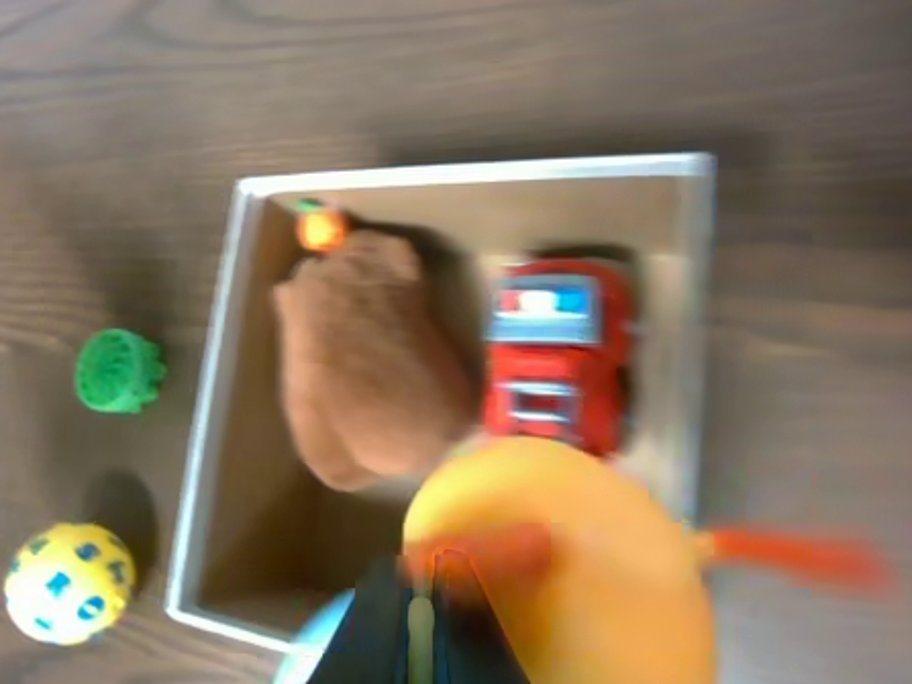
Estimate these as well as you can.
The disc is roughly 5.8 centimeters across.
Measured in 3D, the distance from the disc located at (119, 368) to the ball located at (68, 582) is 12.5 centimeters.
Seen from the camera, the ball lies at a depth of 35.2 centimeters.
